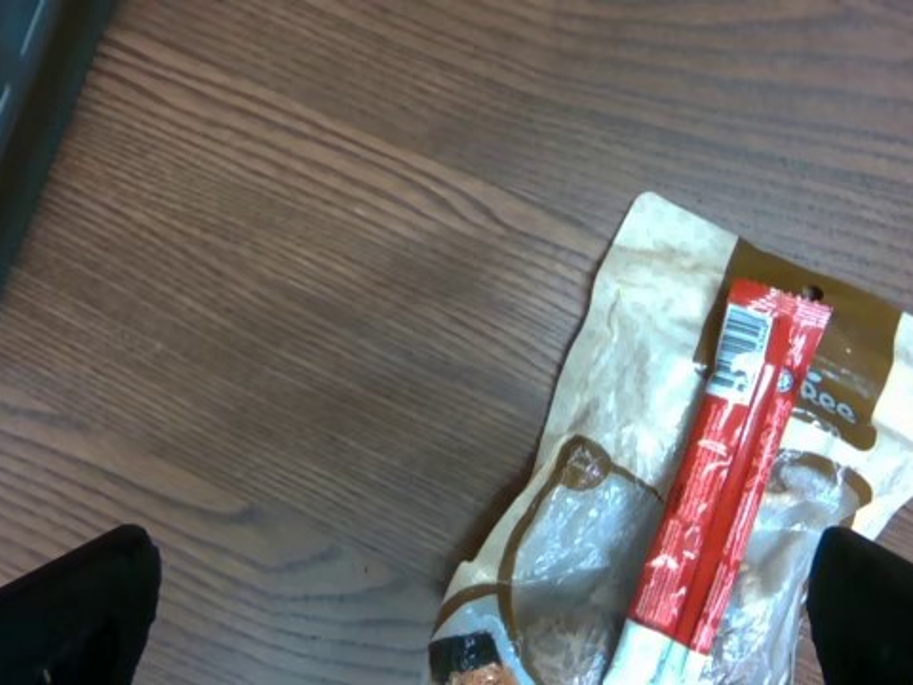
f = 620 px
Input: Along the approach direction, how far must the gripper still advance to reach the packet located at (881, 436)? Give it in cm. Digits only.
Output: 11.3
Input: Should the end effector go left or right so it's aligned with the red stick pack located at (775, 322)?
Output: right
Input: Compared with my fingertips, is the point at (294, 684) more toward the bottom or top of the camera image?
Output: bottom
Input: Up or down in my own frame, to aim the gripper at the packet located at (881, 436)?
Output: down
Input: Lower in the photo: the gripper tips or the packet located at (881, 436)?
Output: the gripper tips
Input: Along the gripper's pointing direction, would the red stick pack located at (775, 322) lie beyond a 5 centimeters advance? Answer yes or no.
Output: yes
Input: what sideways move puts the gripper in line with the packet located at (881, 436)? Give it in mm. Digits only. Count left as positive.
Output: -146
